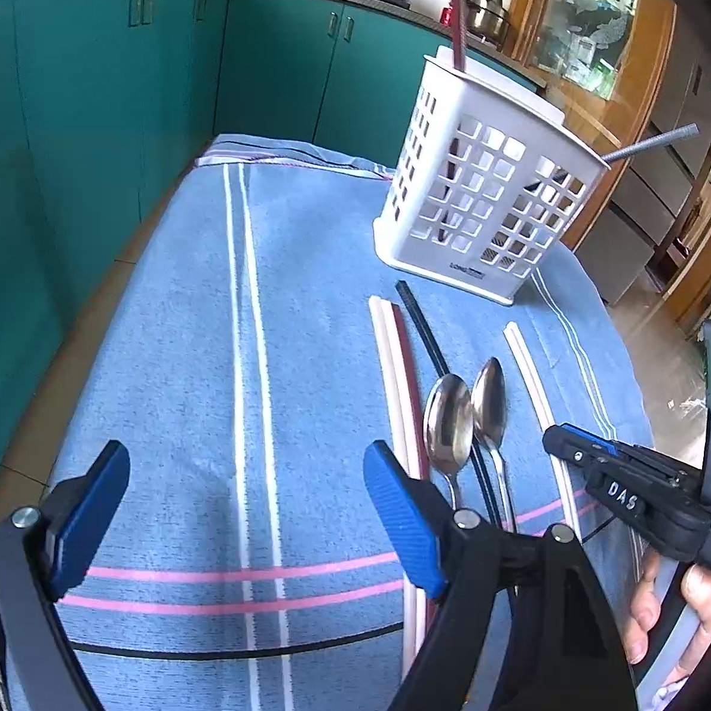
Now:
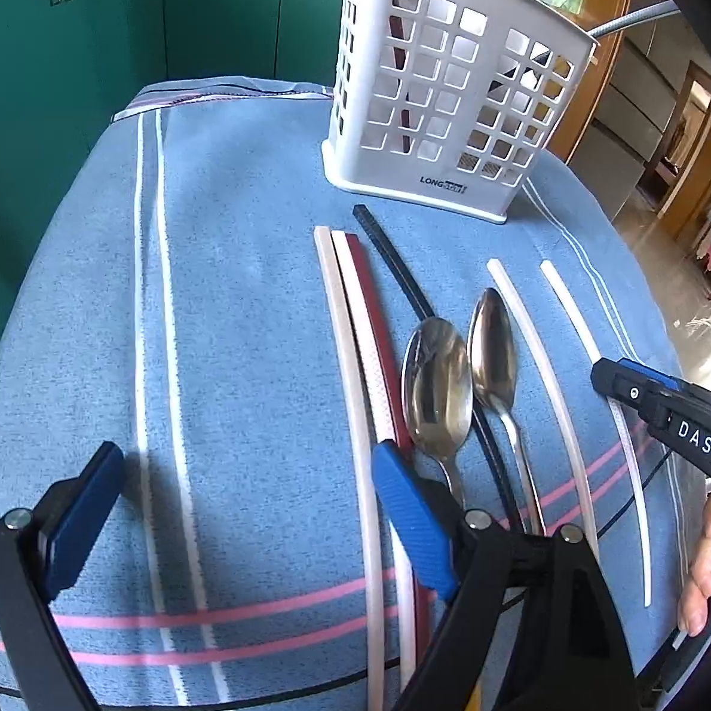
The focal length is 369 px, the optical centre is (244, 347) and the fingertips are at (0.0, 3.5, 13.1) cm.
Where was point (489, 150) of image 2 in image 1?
[507, 247]
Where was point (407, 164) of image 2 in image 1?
[442, 252]
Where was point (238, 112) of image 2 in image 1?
[310, 181]
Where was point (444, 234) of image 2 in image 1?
[463, 311]
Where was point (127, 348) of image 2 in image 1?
[229, 366]
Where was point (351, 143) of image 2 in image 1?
[404, 230]
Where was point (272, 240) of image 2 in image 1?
[337, 300]
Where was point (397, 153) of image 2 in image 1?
[436, 243]
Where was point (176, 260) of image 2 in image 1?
[265, 304]
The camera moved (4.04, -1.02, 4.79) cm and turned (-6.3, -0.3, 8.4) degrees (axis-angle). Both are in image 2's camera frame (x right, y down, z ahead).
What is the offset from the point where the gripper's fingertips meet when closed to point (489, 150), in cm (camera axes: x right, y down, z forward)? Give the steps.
In image 1: (507, 247)
Lens distortion: too large to triangulate
Depth by eye ≈ 15.8 cm
Right of the camera ≈ 14.4 cm
Down from the camera ≈ -11.6 cm
From the fingertips = (right, down, depth) − fingertips = (14.4, -11.6, 15.8) − (0.0, 3.5, 13.1) = (14.4, -15.1, 2.7) cm
Between the fingers? no
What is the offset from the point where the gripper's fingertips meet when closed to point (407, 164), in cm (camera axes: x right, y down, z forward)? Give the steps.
In image 1: (442, 252)
Lens distortion: too large to triangulate
Depth by eye ≈ 18.4 cm
Right of the camera ≈ 9.7 cm
Down from the camera ≈ -10.8 cm
From the fingertips = (right, down, depth) − fingertips = (9.7, -10.8, 18.4) − (0.0, 3.5, 13.1) = (9.7, -14.3, 5.3) cm
Between the fingers? no
